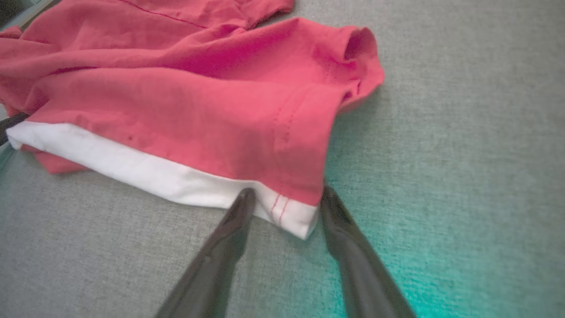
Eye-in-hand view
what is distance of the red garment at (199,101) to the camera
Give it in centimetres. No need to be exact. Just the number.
10
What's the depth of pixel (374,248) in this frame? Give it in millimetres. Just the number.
91
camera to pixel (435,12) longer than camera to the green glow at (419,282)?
Yep.
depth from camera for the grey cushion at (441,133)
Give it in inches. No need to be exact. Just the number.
4
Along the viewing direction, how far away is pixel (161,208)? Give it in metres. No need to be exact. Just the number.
0.12
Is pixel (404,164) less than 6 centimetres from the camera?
Nope.
